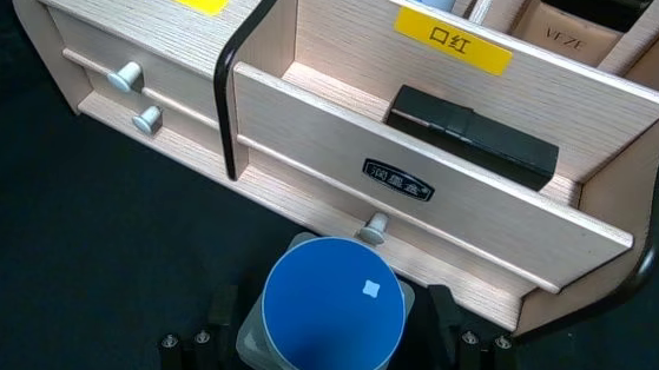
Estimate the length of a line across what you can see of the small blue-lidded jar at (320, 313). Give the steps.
Physical span ≈ 5.3 cm
Opposite edges: (264, 284), (394, 353)
Span in the image = √((394 − 264)² + (353 − 284)²) = 147 px
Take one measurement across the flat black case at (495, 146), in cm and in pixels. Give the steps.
Physical span ≈ 7.7 cm
Opposite edges: (391, 101), (553, 171)
Span in the image = √((553 − 391)² + (171 − 101)²) = 176 px
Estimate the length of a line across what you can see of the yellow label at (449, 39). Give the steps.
Physical span ≈ 5.1 cm
Opposite edges: (397, 16), (508, 66)
Span in the image = √((508 − 397)² + (66 − 16)²) = 122 px
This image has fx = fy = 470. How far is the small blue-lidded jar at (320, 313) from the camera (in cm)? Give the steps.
Distance from the camera = focal length × physical span / span in the image = 470 × 5.3 / 147 = 16.9 cm
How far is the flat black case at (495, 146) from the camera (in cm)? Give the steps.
Distance from the camera = focal length × physical span / span in the image = 470 × 7.7 / 176 = 20.6 cm
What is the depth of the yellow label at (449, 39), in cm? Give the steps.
Distance from the camera = focal length × physical span / span in the image = 470 × 5.1 / 122 = 19.6 cm
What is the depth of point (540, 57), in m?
0.182
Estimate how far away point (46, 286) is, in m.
0.220
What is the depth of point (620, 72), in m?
0.232
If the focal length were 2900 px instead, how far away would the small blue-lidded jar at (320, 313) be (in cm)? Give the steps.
Distance from the camera = focal length × physical span / span in the image = 2900 × 5.3 / 147 = 104.6 cm
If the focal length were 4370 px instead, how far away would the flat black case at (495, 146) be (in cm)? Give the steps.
Distance from the camera = focal length × physical span / span in the image = 4370 × 7.7 / 176 = 191.2 cm
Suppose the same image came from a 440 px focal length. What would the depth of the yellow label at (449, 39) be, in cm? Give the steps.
Distance from the camera = focal length × physical span / span in the image = 440 × 5.1 / 122 = 18.4 cm
